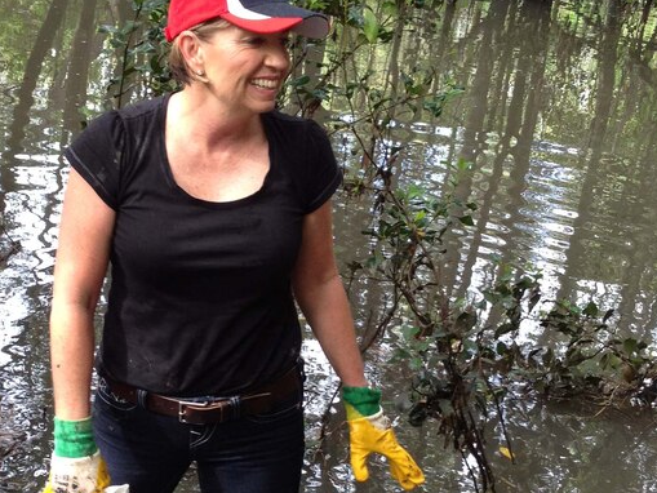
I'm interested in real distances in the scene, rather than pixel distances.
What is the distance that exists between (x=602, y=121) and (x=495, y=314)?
5.82 metres

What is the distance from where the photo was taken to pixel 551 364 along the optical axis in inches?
183

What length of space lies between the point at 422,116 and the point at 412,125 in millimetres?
489

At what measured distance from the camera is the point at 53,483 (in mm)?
2149

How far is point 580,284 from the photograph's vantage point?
20.1ft

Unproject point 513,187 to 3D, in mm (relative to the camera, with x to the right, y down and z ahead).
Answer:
(1308, -419, 7851)

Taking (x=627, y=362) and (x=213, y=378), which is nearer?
(x=213, y=378)

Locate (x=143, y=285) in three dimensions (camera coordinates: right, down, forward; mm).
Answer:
(-370, 79, 2155)

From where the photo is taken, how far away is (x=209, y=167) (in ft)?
7.08

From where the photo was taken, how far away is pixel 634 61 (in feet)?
52.8

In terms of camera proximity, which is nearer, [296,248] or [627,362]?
[296,248]

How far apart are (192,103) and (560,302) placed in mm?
2759

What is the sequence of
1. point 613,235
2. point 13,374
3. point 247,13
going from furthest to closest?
point 613,235 → point 13,374 → point 247,13

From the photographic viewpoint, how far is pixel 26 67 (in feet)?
31.6

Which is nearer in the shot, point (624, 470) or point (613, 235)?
point (624, 470)

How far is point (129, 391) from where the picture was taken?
223 centimetres

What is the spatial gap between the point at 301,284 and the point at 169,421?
0.43 metres

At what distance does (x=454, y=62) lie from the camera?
13.4 m

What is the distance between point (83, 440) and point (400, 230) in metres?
1.95

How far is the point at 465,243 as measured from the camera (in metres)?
6.49

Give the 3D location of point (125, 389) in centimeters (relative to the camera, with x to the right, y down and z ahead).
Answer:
(-42, 30, 224)

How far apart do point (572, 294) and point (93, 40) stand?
6809 millimetres

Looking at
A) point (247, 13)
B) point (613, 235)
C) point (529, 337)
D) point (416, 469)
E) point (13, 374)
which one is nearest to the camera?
point (247, 13)
